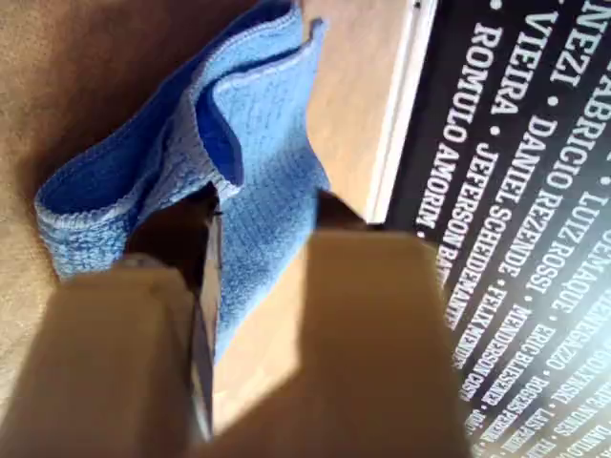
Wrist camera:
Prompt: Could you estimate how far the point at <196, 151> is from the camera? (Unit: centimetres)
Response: 12.5

